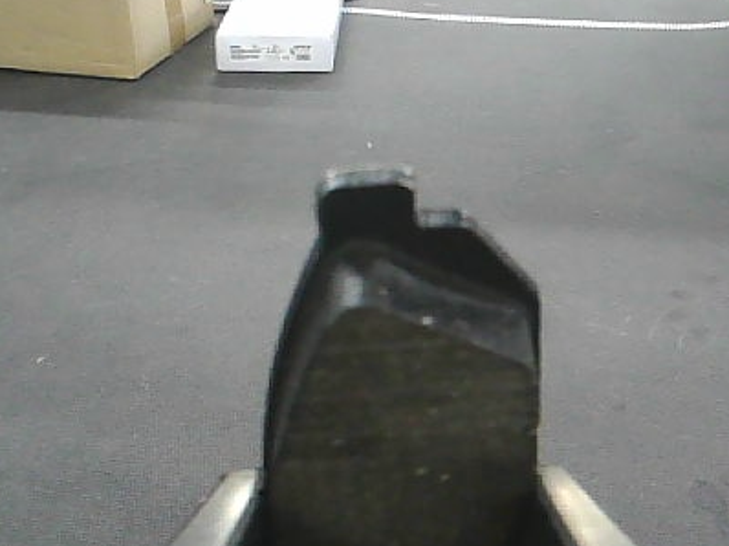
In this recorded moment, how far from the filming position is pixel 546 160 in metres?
0.886

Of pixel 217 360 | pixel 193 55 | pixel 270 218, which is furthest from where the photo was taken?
pixel 193 55

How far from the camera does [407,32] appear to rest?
49.34 inches

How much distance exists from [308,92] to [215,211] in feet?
1.005

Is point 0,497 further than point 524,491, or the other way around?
point 0,497

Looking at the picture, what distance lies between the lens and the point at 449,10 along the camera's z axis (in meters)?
1.348

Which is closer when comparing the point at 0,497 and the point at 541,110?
the point at 0,497

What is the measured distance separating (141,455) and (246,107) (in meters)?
0.563

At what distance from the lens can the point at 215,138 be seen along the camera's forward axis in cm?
93.2

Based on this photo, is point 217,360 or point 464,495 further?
point 217,360

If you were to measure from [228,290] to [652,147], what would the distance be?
47.5 centimetres

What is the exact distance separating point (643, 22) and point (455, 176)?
594mm

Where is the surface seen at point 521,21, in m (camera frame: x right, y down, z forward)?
(0.222, -0.357, 1.301)

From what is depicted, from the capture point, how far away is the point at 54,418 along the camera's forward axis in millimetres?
553

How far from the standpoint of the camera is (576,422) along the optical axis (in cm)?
54.4

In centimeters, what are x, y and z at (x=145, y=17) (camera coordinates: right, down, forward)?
(-25.1, -29.4, 107.3)

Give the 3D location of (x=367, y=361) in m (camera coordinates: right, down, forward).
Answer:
(0.000, 0.011, 0.111)

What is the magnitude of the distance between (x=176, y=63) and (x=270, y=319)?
0.592m

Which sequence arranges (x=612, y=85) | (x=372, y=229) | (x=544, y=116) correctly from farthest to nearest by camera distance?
(x=612, y=85), (x=544, y=116), (x=372, y=229)

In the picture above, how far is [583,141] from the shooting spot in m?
0.921

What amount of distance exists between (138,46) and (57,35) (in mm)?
91

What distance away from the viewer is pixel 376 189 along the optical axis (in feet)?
0.369

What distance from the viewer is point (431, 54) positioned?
1.175 metres
